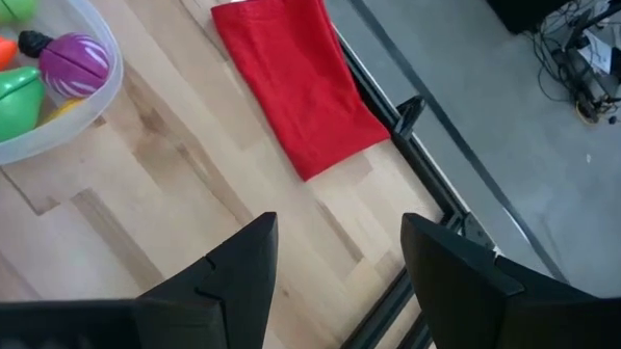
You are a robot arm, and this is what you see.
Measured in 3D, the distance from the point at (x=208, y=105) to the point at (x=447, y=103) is one hundred eighty centimetres.
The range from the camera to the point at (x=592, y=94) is two hundred forty-eight centimetres.
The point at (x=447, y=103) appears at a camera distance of one hundred eighty-nine centimetres.
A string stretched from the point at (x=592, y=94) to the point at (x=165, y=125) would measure three hundred seventeen centimetres.
